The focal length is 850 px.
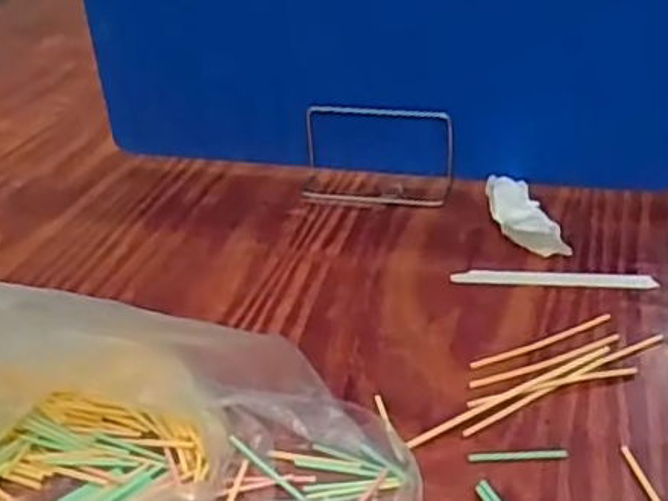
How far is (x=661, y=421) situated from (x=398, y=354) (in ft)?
0.62

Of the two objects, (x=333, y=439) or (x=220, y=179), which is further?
(x=220, y=179)

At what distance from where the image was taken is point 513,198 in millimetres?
789

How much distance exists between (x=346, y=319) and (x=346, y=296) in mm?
34

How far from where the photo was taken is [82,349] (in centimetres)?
51.6

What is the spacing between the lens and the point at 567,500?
1.728 feet

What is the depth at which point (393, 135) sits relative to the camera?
0.83 metres

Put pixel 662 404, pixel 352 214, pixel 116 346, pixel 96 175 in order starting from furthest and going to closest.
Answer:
pixel 96 175 → pixel 352 214 → pixel 662 404 → pixel 116 346

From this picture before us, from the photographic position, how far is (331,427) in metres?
0.56

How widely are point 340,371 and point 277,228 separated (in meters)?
0.23

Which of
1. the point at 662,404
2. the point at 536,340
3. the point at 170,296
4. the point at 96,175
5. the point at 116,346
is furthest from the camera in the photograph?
the point at 96,175

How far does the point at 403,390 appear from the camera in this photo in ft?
2.01

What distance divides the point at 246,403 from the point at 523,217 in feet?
1.06

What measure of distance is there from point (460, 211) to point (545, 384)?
0.853 feet

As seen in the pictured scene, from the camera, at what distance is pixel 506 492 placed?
53.3 centimetres

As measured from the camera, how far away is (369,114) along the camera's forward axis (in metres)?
0.81

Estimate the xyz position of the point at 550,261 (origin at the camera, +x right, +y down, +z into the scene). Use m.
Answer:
(0.187, 0.010, 0.740)

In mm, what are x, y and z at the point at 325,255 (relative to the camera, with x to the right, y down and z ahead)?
(-8, 5, 769)

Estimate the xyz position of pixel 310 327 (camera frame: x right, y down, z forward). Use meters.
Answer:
(-0.019, 0.061, 0.674)

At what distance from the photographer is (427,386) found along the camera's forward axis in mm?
616

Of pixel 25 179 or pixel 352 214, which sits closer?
pixel 352 214

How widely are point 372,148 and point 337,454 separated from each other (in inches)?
14.84
